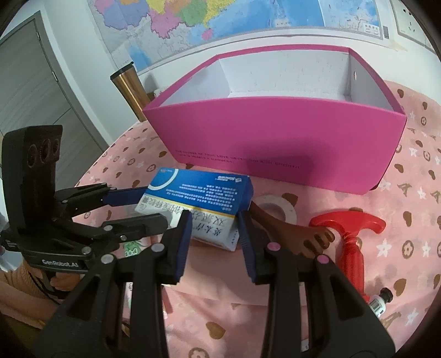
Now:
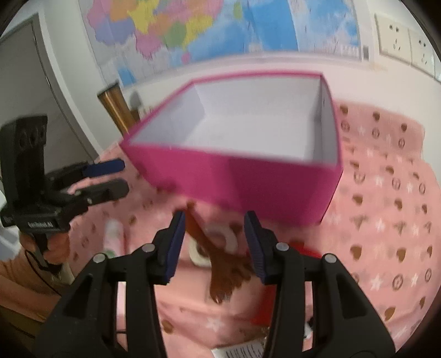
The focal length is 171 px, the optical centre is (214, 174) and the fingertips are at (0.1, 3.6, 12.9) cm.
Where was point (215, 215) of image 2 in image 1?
[263, 187]
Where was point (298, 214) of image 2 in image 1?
[353, 181]
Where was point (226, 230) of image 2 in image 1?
[281, 202]
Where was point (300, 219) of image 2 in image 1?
[355, 186]
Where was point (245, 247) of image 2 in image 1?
[304, 219]
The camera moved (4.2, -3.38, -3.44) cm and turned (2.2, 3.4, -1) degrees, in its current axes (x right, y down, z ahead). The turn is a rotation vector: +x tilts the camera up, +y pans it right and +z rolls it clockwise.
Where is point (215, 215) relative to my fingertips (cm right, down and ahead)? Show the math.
Match in image 1: (263, 187)
Lens distortion: small
Without the rotation = (263, 187) rotated by (-2.2, -3.4, 1) degrees = (252, 194)
Shift in x = 252 − 215 = 37 px
Pixels from centre = 252 − 214 = 38 px
Depth = (focal length × move right − pixels from centre × move ahead) / shift = (171 × 4.2 − 38 × (-3.44)) / 37 = (718.2 − (-130.72)) / 37 = 848.92 / 37 = 22.9 cm
Right of the camera ≈ 0.1 cm
Down from the camera ≈ 5.7 cm
From the fingertips = (right, down, depth) − fingertips = (0.1, 5.7, 22.9) − (0.1, 3.6, 12.9) = (0.0, 2.1, 10.0) cm
Between the fingers? no
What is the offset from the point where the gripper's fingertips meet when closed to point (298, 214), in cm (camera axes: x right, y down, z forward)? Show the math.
Match in image 1: (353, 181)
Lens distortion: too large to triangulate
Depth ≈ 15.9 cm
Right of the camera ≈ 8.7 cm
Down from the camera ≈ 4.2 cm
From the fingertips = (right, down, depth) − fingertips = (8.7, 4.2, 15.9) − (0.1, 3.6, 12.9) = (8.6, 0.6, 3.0) cm
Between the fingers? no
